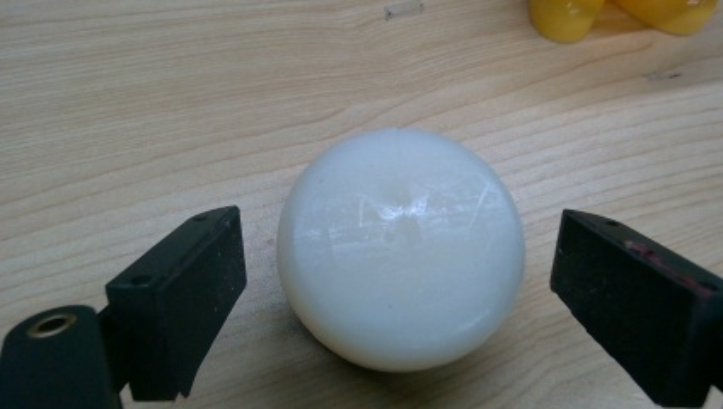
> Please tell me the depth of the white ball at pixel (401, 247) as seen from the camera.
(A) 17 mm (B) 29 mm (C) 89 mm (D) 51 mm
(C) 89 mm
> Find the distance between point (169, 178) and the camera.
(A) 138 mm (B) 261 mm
(A) 138 mm
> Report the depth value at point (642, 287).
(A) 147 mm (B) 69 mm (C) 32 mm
(B) 69 mm
